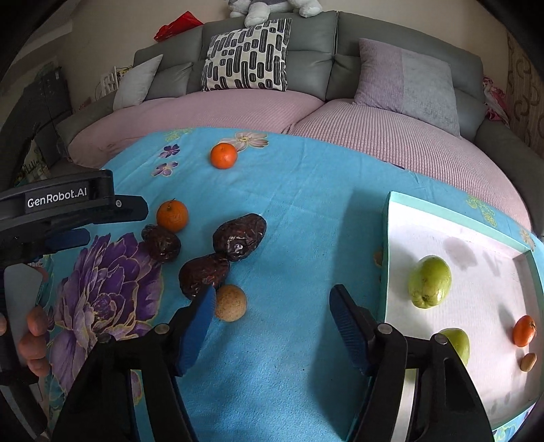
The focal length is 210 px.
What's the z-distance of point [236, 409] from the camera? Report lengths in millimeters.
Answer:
94
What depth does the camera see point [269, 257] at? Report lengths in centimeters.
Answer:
17.4
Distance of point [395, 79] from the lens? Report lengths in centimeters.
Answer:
43.7
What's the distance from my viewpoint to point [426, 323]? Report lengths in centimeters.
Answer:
12.0
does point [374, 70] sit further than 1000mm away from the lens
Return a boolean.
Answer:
false
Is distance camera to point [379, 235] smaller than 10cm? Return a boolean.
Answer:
false
